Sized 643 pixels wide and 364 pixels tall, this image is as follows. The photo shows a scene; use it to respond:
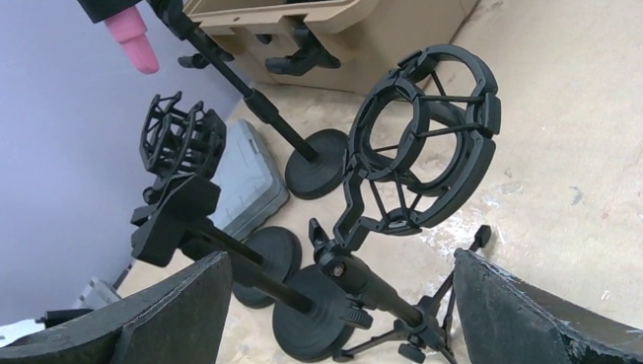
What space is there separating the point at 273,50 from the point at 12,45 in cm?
37.7

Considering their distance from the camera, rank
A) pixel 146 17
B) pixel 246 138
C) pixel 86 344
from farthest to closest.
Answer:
pixel 146 17 > pixel 246 138 > pixel 86 344

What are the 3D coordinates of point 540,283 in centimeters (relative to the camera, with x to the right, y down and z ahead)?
(18.8, 8.7, 35.2)

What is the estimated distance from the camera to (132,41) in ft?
1.338

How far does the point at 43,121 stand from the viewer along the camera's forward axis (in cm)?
69.0

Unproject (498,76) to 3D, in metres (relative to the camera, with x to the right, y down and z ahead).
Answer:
(0.210, -0.125, 0.504)

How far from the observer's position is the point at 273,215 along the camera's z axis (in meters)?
0.603

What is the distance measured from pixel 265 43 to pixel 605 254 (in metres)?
0.496

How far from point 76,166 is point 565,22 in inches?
29.39

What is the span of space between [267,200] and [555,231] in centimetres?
35.2

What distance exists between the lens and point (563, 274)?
0.345 meters

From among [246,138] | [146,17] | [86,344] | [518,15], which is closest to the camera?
[86,344]

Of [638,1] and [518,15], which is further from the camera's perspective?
[518,15]

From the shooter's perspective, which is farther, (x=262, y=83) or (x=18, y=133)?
(x=262, y=83)

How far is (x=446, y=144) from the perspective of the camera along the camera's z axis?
0.494 metres

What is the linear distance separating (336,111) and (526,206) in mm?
329

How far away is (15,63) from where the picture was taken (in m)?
0.654

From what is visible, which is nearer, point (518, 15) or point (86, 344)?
point (86, 344)

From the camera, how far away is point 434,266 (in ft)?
1.373

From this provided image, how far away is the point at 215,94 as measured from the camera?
0.874 metres

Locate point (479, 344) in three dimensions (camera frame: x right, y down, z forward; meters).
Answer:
(0.043, 0.045, 0.112)

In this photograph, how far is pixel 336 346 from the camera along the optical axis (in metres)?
0.428

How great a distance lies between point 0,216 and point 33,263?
9.2cm
